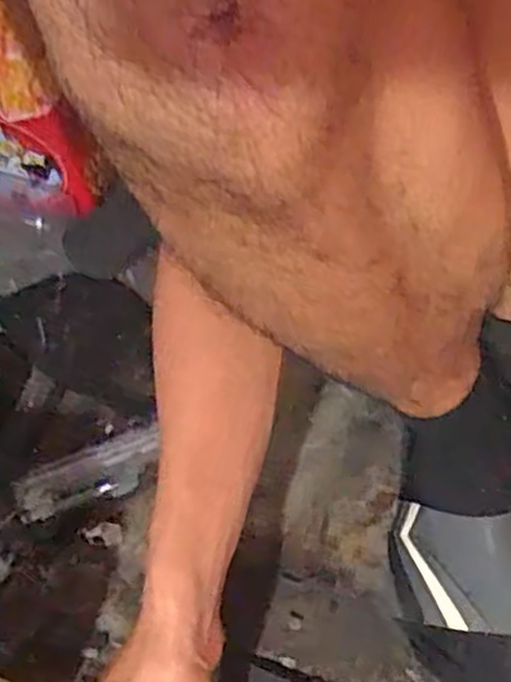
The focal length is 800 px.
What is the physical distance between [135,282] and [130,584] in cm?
31.1

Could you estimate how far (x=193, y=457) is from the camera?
0.443 meters

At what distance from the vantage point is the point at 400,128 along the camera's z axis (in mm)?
217

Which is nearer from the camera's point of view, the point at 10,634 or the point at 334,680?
the point at 334,680

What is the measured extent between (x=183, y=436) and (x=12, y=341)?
360mm

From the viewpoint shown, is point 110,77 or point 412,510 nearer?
point 110,77

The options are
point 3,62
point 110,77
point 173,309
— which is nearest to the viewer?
point 110,77

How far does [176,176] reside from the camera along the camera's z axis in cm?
19.8

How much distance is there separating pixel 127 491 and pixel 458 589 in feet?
0.894

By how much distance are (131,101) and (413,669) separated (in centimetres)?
42.8

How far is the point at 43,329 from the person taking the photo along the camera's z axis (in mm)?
760

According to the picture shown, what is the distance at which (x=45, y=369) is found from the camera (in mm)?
734

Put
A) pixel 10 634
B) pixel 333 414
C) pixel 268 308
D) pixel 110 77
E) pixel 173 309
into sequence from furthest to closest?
pixel 333 414, pixel 10 634, pixel 173 309, pixel 268 308, pixel 110 77

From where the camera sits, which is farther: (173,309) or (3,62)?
(3,62)

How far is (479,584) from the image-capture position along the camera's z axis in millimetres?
462

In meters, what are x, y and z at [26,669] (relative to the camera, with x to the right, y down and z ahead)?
(-0.162, 0.232, 0.553)

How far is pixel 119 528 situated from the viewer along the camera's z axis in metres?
0.606

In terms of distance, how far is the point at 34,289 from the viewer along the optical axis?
31.17 inches

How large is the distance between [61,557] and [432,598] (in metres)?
0.279

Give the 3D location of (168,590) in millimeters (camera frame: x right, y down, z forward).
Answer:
(-47, 135, 421)

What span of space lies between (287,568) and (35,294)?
386 mm

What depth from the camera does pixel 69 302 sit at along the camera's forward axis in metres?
0.775

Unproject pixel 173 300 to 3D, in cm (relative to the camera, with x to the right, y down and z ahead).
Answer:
(-4.5, -2.1, 45.7)
